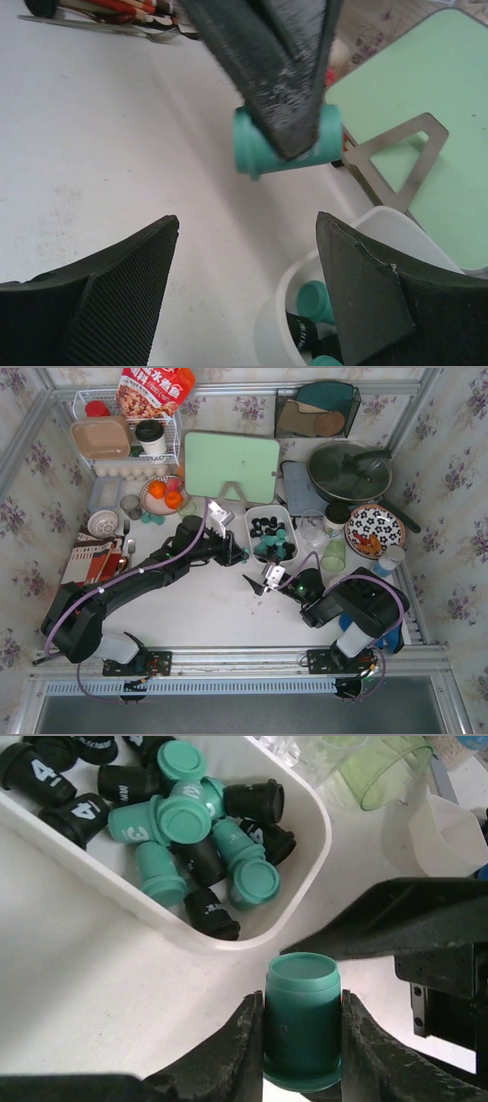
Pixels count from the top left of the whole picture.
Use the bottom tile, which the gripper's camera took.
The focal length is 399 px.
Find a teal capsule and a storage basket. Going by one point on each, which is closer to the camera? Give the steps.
Teal capsule: pixel (302, 998), depth ≈ 12.1 cm
Storage basket: pixel (314, 830), depth ≈ 32.0 cm
Depths: 12.1 < 32.0
Closer to the camera: teal capsule
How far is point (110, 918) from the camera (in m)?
0.287
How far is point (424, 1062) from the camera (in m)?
0.086
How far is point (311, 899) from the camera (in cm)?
36.3
